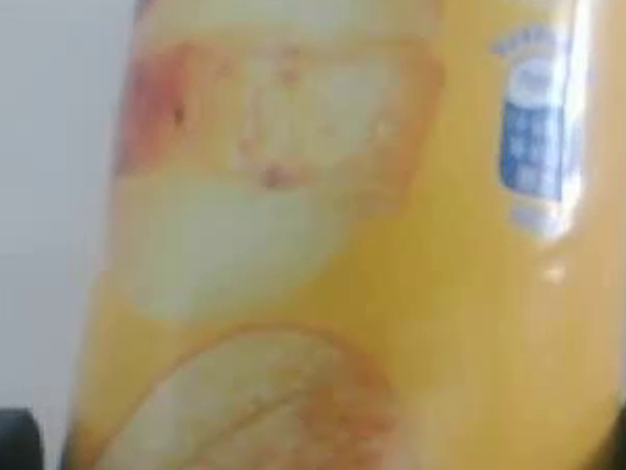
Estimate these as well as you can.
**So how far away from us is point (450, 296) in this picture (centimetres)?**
9.8 centimetres

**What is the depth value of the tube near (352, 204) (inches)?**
3.9 inches

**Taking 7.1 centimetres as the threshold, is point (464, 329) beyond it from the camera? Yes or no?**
Yes

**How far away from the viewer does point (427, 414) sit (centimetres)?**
9.6 centimetres

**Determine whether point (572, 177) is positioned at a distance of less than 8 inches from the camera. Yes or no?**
Yes

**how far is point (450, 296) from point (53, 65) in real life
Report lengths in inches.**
8.8 inches

